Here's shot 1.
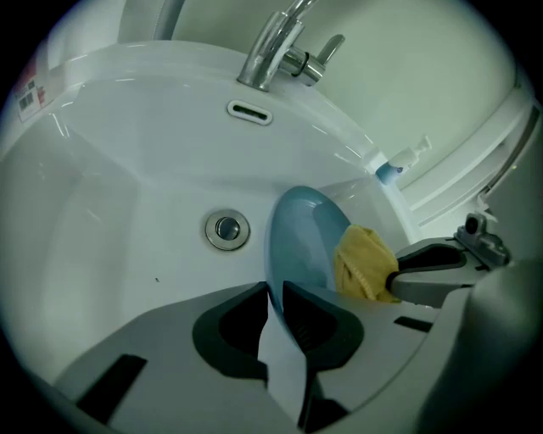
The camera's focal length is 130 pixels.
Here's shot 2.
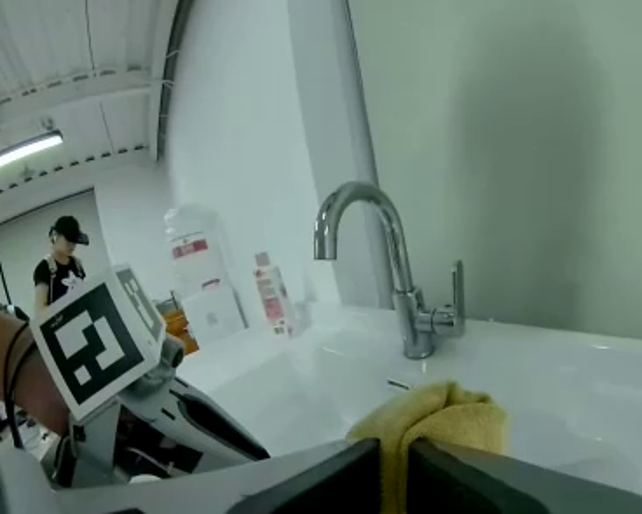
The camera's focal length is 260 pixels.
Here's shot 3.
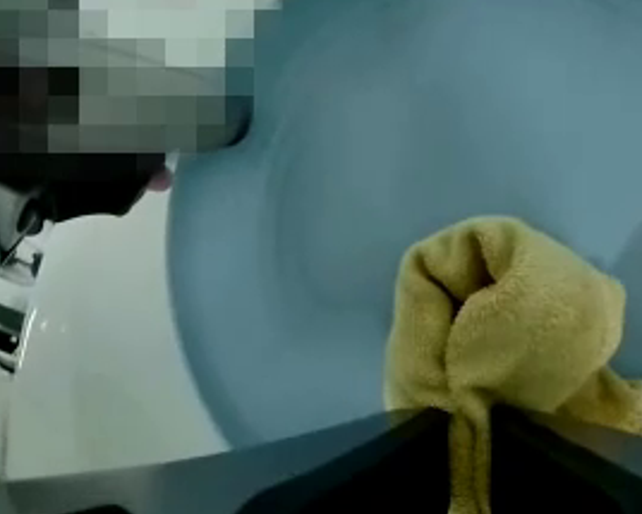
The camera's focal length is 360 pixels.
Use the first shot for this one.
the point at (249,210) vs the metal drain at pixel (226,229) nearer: metal drain at pixel (226,229)
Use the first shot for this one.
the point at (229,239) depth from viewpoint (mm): 169
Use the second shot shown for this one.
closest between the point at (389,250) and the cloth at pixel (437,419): cloth at pixel (437,419)
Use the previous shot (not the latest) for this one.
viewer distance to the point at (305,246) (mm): 699
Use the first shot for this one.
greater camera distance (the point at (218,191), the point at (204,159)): point at (218,191)
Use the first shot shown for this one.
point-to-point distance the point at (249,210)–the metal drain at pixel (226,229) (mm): 48
